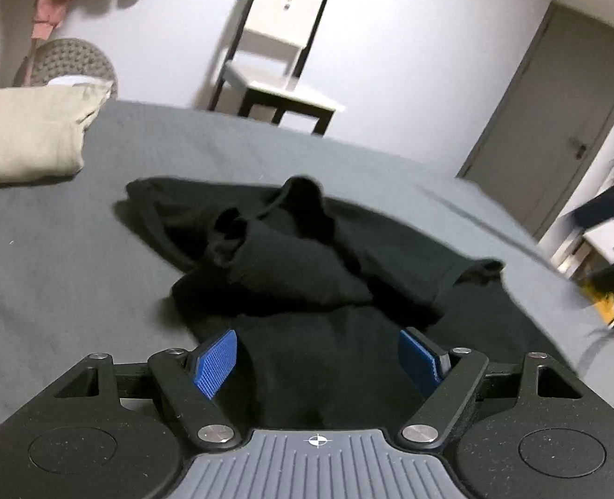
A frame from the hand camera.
point 470,392 camera distance: 7.2 cm
direct distance the grey bed at 39,263–point 53,179: 9.8 cm
the grey bed at 39,263 depth from viewpoint: 17.5 cm
d(point 470,392, point 280,68): 163.3 cm
camera-to-point 53,179 distance: 23.2 cm
depth to point 296,76: 144.9 cm
